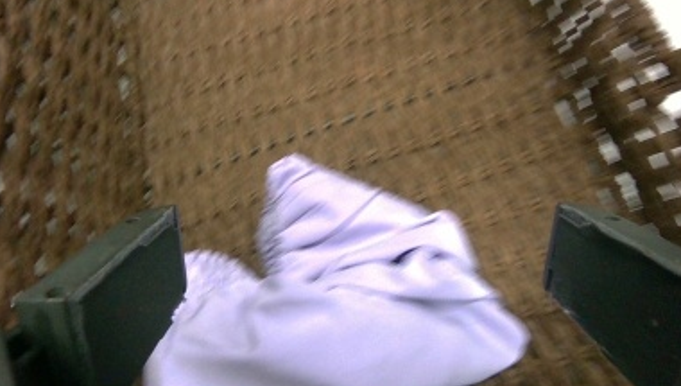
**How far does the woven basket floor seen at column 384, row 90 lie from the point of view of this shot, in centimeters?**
About 22.3 cm.

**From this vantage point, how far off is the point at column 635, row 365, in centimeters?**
6.8 cm or so.

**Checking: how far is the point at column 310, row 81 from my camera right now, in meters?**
About 0.225 m.

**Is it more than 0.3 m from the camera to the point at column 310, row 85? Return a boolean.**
false

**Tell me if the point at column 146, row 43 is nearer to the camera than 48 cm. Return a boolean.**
true

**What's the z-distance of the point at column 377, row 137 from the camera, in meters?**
0.216 m from the camera.

